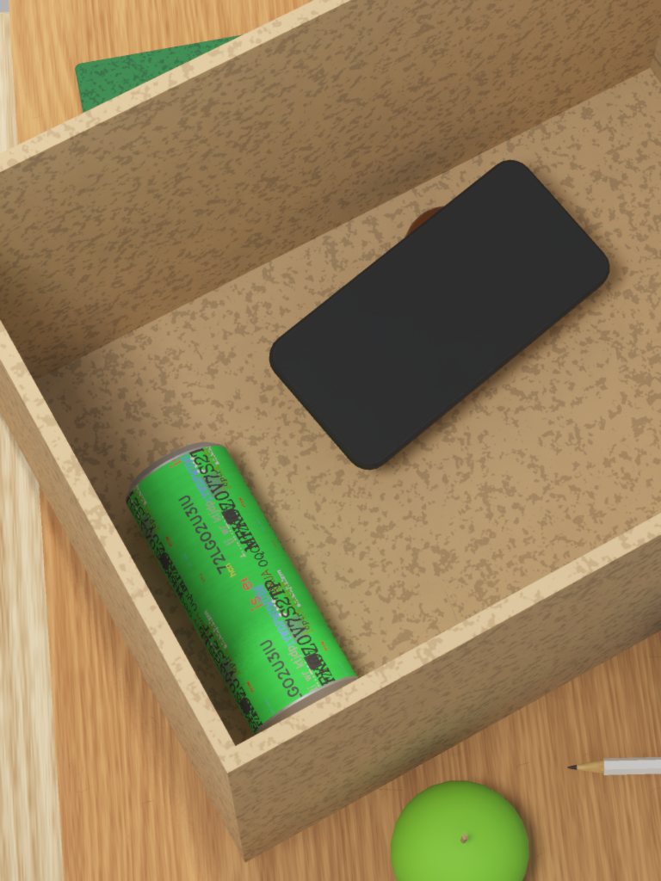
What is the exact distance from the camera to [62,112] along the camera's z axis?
3.708ft

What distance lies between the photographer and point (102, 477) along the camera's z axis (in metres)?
1.064

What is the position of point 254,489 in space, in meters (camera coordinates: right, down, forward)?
(-0.036, 0.024, 1.062)

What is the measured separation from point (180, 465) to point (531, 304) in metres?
0.183

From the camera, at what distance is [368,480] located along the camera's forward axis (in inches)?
41.90

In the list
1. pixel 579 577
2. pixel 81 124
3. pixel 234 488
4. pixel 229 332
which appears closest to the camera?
pixel 579 577

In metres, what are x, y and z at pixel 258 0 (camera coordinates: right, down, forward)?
(-0.037, -0.228, 1.152)

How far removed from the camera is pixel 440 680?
85.9 centimetres

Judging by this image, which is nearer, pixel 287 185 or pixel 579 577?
pixel 579 577

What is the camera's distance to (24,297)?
3.247 feet

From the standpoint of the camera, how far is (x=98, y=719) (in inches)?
40.49

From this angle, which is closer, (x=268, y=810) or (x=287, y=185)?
(x=268, y=810)

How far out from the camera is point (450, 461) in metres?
1.068

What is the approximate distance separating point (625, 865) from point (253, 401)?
0.280 meters

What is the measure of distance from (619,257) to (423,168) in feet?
0.349

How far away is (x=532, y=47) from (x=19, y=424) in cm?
29.9

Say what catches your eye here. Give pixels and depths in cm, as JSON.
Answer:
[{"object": "can", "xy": [237, 584], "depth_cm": 99.2}]

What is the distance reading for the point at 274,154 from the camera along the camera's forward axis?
39.15 inches
